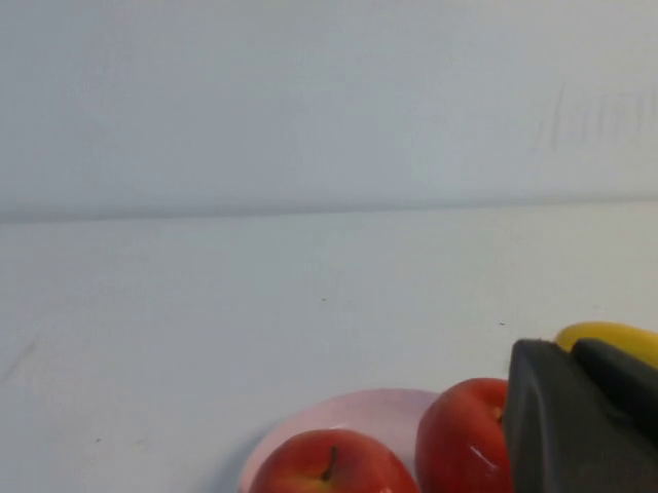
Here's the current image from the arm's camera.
I'd like the distance from the camera to pixel [229, 134]. [m] Return JSON.
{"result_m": 0.730}
I'd like the distance from the camera to pixel [482, 445]. [m] Return JSON.
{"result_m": 0.281}
I'd like the distance from the camera to pixel [374, 81]. [m] Return JSON.
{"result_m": 0.710}
I'd like the distance from the camera to pixel [441, 61]. [m] Return JSON.
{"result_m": 0.704}
I'd like the distance from the camera to pixel [77, 139]. [m] Return JSON.
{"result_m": 0.722}
I'd like the distance from the camera to pixel [552, 355]. [m] Return JSON.
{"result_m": 0.103}
Let me know whether pixel [502, 57] is farther from the camera than 0.48 m. Return JSON.
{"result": true}
